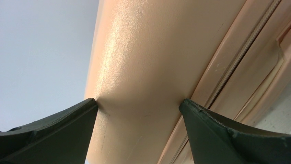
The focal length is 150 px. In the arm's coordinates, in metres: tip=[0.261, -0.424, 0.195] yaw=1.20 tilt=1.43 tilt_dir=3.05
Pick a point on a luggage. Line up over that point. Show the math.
Luggage: pixel (147, 51)
Where the gripper would land: (139, 100)
Error right in the picture ≈ 0.036 m
Error up in the picture ≈ 0.033 m
Picture right, in the arm's axes = (cos(yaw), sin(yaw)) = (cos(1.20), sin(1.20)) = (0.362, 0.932)
Picture up, in the arm's axes = (-sin(yaw), cos(yaw)) = (-0.932, 0.362)
Move = error right * picture right + error up * picture up = 0.036 * (0.362, 0.932) + 0.033 * (-0.932, 0.362) = (-0.018, 0.045) m
Goal = tip + move = (0.261, -0.424) + (-0.018, 0.045) = (0.243, -0.379) m
Length of the move = sqrt((-0.018)^2 + 0.045^2) = 0.048 m
Lined up before the move (within 0.02 m)? 0.048 >= 0.02, so no
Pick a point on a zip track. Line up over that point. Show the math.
Zip track: pixel (237, 58)
Where the gripper would land: (139, 100)
Error right in the picture ≈ 0.061 m
Error up in the picture ≈ 0.038 m
Picture right, in the arm's axes = (cos(yaw), sin(yaw)) = (cos(1.20), sin(1.20)) = (0.362, 0.932)
Picture up, in the arm's axes = (-sin(yaw), cos(yaw)) = (-0.932, 0.362)
Move = error right * picture right + error up * picture up = 0.061 * (0.362, 0.932) + 0.038 * (-0.932, 0.362) = (-0.013, 0.071) m
Goal = tip + move = (0.261, -0.424) + (-0.013, 0.071) = (0.248, -0.353) m
Length of the move = sqrt((-0.013)^2 + 0.071^2) = 0.072 m
Lined up before the move (within 0.02 m)? 0.072 >= 0.02, so no
